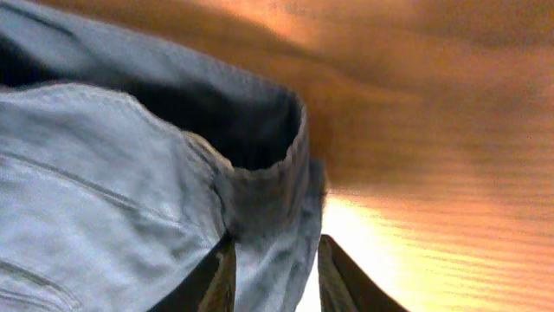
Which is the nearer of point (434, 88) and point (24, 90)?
point (434, 88)

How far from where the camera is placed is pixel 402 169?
10.8 cm

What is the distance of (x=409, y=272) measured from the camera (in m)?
0.115

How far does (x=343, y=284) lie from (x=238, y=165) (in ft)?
0.221

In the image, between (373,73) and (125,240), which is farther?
(125,240)

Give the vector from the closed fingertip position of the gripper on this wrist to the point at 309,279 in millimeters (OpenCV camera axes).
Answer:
(16, 20, 28)

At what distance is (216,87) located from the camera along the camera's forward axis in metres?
0.115

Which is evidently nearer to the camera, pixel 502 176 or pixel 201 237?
pixel 502 176

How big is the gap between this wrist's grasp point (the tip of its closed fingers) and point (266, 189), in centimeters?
2.8

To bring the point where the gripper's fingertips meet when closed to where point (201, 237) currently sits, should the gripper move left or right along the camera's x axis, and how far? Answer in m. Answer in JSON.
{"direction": "left", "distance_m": 0.033}

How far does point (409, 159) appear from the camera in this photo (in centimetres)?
10.7

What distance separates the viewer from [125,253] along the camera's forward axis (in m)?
0.139

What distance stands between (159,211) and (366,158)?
9.5 cm

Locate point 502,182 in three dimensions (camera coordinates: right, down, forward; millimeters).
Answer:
(84, 10, 102)

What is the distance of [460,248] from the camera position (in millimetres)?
109

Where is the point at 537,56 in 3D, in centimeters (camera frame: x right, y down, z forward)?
(8.7, -3.3, 9.3)

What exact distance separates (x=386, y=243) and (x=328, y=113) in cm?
5.8

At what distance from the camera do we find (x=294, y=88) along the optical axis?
0.359 ft

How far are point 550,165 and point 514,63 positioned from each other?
3.8cm

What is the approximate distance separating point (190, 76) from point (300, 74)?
0.148 feet

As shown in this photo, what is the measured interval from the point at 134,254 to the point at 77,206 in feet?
0.123

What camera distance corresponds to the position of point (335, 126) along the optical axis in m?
0.109

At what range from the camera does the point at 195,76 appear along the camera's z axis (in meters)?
0.115

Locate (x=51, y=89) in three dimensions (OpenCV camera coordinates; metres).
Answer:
(-0.100, -0.029, 0.124)

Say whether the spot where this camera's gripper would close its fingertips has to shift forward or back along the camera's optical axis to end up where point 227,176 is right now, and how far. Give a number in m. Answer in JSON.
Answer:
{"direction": "forward", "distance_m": 0.020}
